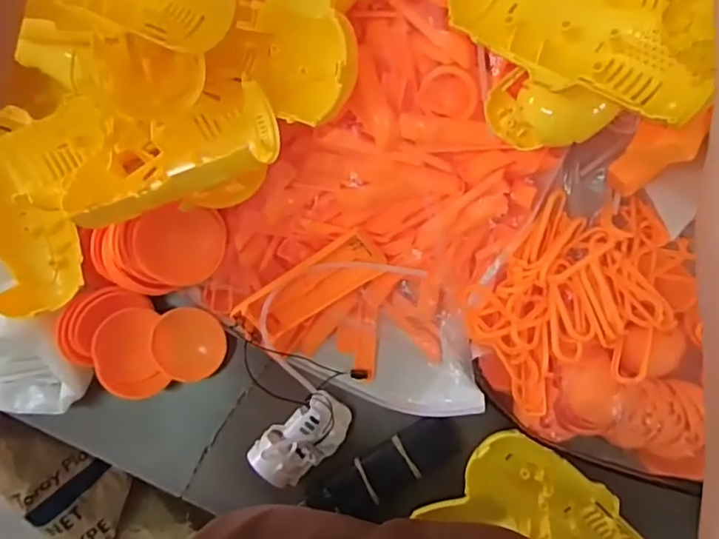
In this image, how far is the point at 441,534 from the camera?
11.47 inches

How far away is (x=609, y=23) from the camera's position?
0.935 feet

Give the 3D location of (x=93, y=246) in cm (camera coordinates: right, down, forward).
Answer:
(-18.1, -1.6, 39.2)

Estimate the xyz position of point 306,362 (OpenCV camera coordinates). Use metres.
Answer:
(-0.039, 0.068, 0.423)

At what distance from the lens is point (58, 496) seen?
0.677 meters

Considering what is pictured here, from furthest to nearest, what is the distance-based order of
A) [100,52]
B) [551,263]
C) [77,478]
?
1. [77,478]
2. [551,263]
3. [100,52]

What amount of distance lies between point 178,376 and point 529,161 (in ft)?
0.950

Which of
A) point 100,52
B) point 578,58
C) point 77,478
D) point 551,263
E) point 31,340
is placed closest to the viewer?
point 578,58

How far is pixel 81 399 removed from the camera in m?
0.431

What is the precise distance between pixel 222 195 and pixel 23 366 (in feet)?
0.712

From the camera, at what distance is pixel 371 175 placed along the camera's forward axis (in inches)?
14.12

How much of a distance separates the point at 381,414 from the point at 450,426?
0.166 feet

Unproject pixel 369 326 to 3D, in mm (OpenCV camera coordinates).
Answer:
(7, 41, 416)

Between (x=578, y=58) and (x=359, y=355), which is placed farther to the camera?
(x=359, y=355)

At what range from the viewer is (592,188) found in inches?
14.52

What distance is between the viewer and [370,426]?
0.417 m

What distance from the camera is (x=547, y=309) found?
368 millimetres

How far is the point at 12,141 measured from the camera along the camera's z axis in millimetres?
387

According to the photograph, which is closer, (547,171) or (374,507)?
(547,171)

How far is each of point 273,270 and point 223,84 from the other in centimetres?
12.7

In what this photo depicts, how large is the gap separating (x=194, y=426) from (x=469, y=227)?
27.8 centimetres

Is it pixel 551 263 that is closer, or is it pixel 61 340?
pixel 551 263

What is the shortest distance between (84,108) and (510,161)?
28.8 centimetres
